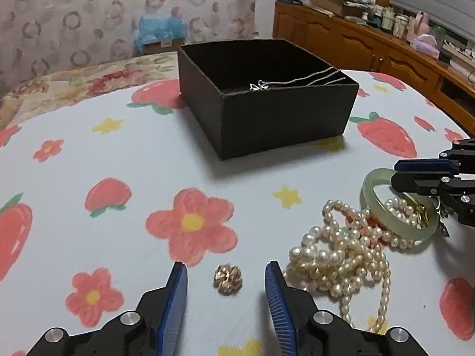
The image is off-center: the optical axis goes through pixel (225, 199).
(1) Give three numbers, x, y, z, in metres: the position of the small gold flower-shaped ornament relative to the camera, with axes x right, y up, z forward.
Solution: (0.000, -0.040, 0.135)
